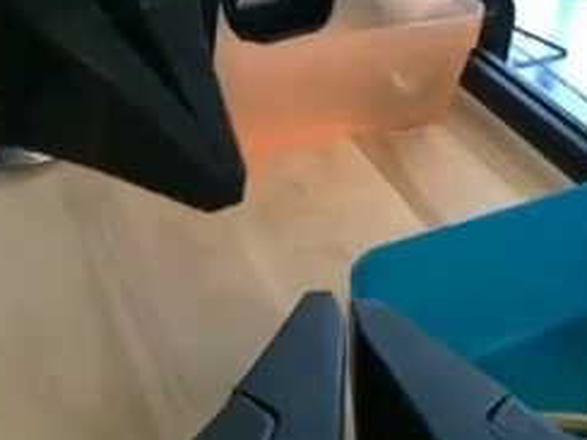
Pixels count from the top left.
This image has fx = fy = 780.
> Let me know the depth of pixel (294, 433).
Pixel (294, 433) sits about 67 millimetres away.
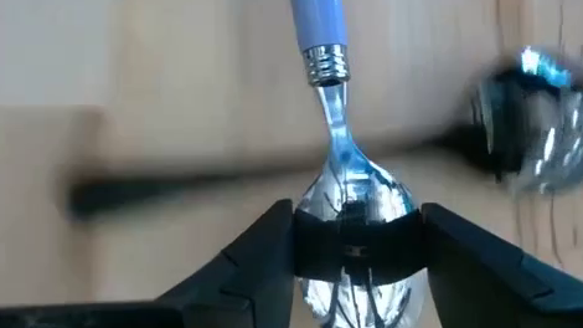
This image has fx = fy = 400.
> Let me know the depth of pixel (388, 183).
Pixel (388, 183) sits about 97 millimetres away.
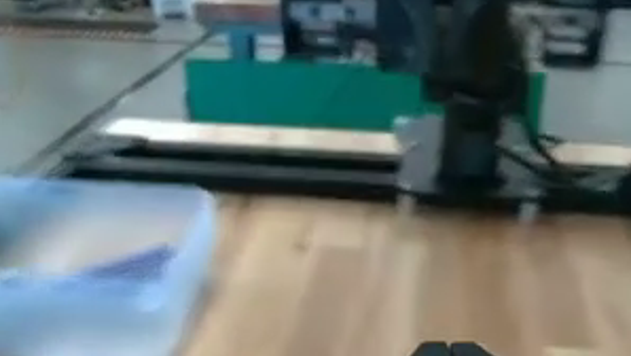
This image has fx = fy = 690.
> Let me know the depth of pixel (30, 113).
Pixel (30, 113) sits about 3537 millimetres away.
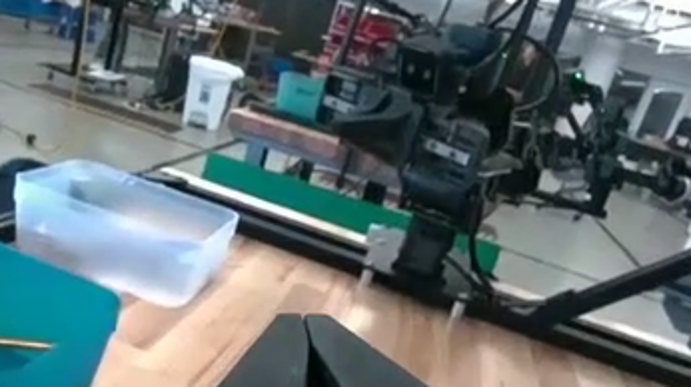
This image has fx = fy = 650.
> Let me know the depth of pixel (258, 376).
Pixel (258, 376) sits about 78 millimetres away.
